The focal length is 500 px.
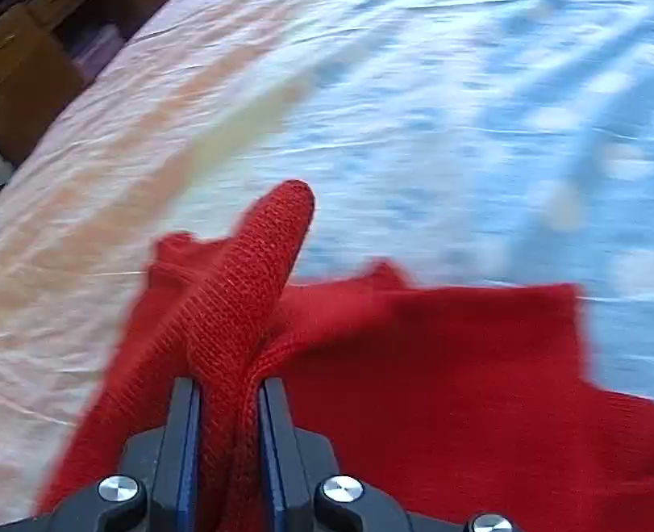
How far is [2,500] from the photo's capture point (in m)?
0.234

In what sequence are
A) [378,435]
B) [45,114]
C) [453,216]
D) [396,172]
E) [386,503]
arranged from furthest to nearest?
[45,114]
[396,172]
[453,216]
[378,435]
[386,503]

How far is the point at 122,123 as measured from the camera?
0.467 metres

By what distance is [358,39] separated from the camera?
1.352 ft

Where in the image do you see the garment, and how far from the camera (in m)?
(459,417), 0.184 m

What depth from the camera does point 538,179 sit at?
0.812 feet

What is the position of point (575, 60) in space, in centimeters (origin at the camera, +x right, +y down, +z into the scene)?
(18.1, -13.8, 29.6)

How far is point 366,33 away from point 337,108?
0.373 ft

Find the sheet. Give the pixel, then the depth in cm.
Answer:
[541, 69], 30.2 cm

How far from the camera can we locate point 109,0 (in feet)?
5.667

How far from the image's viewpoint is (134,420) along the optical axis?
0.117 meters

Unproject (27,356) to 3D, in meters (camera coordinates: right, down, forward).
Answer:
(-0.211, 0.067, 0.305)

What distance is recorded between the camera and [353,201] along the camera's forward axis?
0.960 feet

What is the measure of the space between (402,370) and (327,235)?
0.107m

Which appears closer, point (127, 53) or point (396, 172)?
point (396, 172)

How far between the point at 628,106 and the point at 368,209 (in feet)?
0.593

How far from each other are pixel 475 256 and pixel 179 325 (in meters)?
0.159

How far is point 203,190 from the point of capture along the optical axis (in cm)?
35.4

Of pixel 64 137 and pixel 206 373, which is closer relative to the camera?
pixel 206 373
